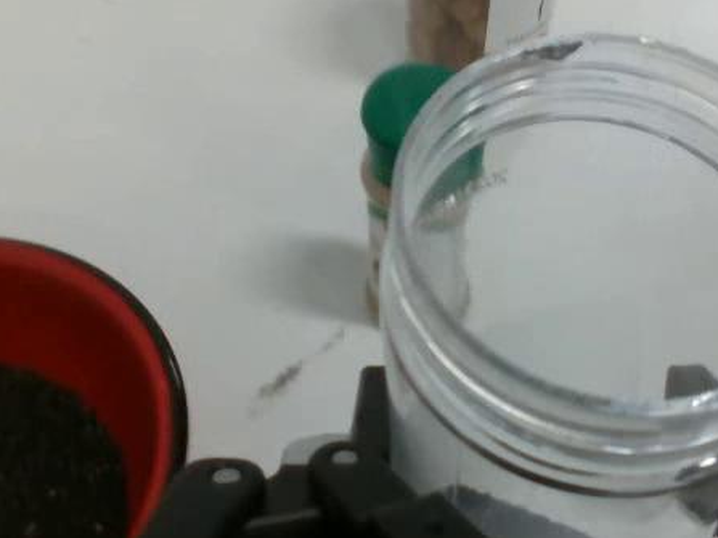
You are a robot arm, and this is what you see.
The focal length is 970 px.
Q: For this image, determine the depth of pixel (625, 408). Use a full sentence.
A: Pixel (625, 408) sits 0.133 meters from the camera.
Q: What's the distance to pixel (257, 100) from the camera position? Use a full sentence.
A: In this image, the depth of pixel (257, 100) is roughly 0.440 meters.
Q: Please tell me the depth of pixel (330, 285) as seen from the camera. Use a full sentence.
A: The z-distance from the camera to pixel (330, 285) is 0.378 meters.
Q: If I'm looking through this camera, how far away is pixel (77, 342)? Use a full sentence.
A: Pixel (77, 342) sits 0.321 meters from the camera.
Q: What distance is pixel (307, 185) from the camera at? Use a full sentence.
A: The estimated depth of pixel (307, 185) from the camera is 0.409 meters.
